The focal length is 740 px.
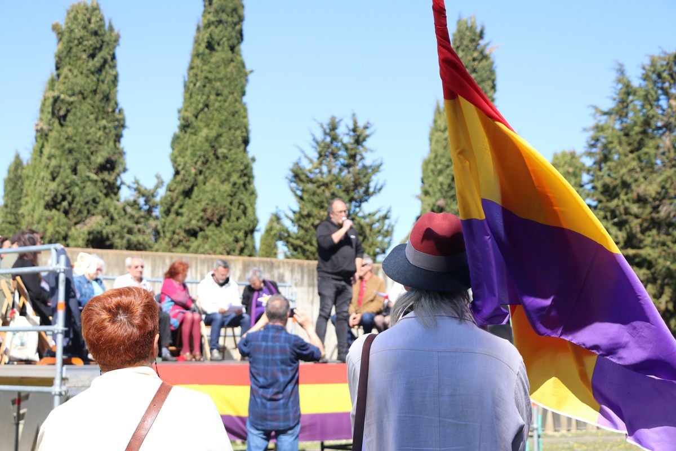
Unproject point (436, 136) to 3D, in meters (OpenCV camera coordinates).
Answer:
(3.81, -3.42, 28.38)

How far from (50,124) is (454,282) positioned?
1960cm

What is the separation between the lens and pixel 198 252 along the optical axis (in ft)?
68.1

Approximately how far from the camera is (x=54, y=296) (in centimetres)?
780

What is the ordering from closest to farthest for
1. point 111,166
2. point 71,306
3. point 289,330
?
point 71,306
point 289,330
point 111,166

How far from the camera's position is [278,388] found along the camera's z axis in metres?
6.69

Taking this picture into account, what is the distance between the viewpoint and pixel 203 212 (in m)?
20.9

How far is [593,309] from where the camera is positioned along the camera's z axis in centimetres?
284

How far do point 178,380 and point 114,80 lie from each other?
585 inches

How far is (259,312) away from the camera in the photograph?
35.3 feet

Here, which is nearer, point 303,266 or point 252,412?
point 252,412

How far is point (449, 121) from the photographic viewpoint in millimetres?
3004

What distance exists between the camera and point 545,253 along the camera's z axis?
2.94 m

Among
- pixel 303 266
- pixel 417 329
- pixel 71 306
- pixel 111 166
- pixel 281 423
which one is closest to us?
pixel 417 329

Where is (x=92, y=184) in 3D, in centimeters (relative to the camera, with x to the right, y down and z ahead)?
(-660, -110, 1975)

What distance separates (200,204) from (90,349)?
18.7 m

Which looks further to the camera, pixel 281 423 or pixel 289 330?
pixel 289 330

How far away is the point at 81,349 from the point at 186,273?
2003 millimetres

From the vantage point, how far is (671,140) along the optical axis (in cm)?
2331

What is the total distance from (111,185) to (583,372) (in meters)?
19.1

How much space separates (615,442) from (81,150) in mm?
15080

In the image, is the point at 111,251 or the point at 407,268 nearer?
the point at 407,268

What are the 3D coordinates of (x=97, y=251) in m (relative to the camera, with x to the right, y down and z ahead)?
(-4.50, 0.48, 13.73)
